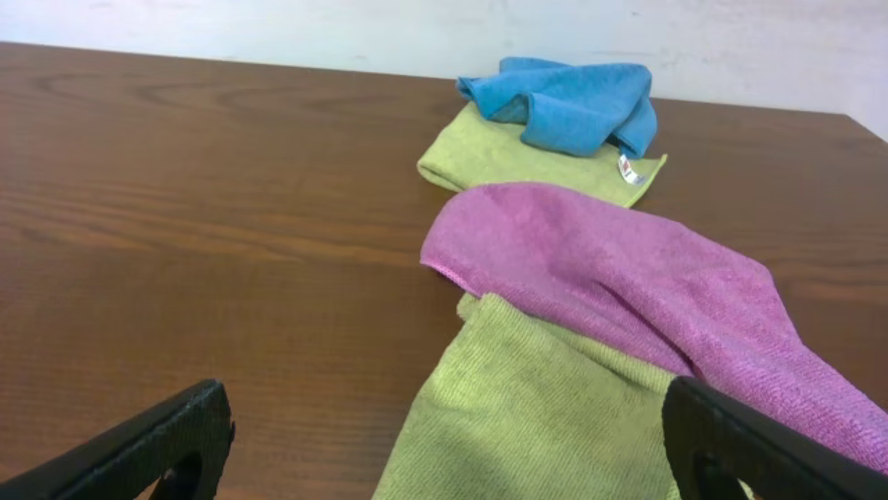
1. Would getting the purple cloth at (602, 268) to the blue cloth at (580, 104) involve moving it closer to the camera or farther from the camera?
farther
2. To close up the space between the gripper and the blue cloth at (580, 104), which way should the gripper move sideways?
right
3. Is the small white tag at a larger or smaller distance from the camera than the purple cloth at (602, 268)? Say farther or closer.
farther
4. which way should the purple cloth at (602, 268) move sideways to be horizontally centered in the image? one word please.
left
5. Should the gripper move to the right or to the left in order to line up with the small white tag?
right
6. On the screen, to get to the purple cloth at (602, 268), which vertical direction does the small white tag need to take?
down
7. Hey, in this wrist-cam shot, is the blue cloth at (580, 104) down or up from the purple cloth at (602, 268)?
up
